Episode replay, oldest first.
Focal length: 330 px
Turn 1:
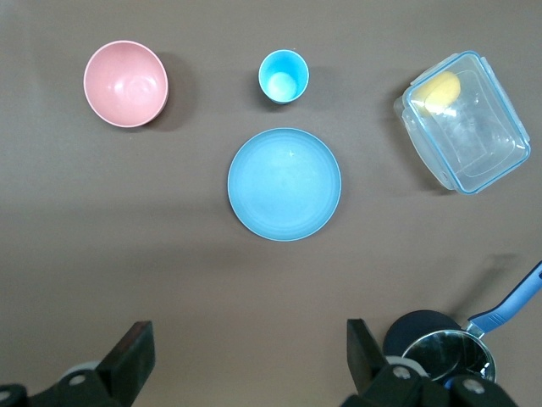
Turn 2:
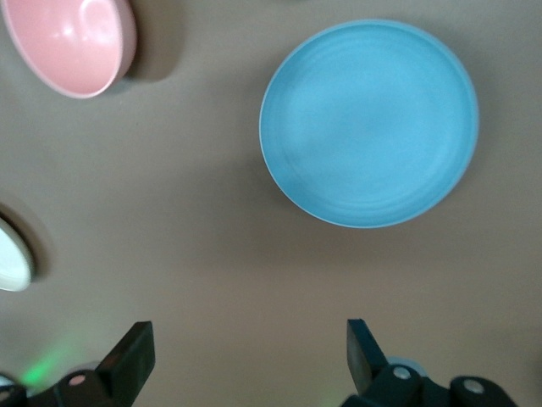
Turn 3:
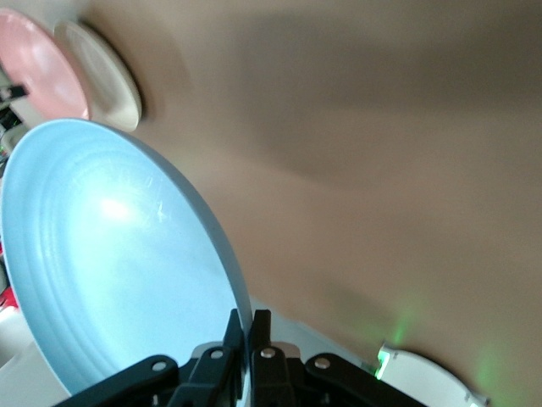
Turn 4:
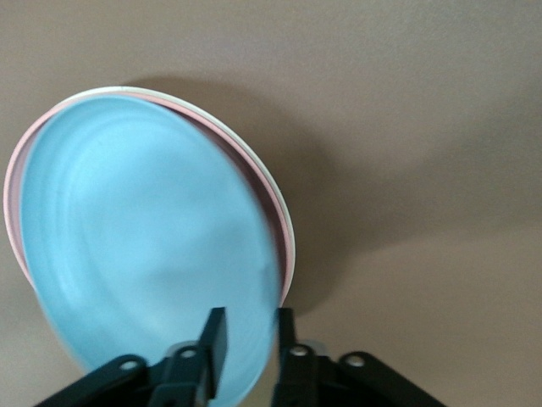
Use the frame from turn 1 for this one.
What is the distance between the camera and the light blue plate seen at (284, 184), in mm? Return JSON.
{"estimate_mm": 600}

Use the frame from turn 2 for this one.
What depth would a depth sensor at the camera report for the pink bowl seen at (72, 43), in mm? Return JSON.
{"estimate_mm": 365}

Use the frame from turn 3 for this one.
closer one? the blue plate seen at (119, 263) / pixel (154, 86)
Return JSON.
{"estimate": "blue plate seen at (119, 263)"}

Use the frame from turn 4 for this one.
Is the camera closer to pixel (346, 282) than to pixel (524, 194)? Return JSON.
{"estimate": false}

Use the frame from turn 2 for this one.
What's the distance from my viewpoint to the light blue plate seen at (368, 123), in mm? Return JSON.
{"estimate_mm": 328}

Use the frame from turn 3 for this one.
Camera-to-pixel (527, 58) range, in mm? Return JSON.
{"estimate_mm": 215}

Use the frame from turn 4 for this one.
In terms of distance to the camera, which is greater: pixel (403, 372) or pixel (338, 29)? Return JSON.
{"estimate": "pixel (403, 372)"}

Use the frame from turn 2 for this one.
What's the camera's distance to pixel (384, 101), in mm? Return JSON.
{"estimate_mm": 314}

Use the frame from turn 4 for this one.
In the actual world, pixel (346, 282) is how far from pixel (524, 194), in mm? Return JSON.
{"estimate_mm": 119}

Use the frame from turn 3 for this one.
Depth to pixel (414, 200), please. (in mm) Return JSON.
{"estimate_mm": 361}

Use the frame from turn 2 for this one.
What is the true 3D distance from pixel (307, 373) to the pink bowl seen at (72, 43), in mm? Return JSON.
{"estimate_mm": 570}

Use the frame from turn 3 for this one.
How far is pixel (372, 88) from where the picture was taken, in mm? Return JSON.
{"estimate_mm": 300}

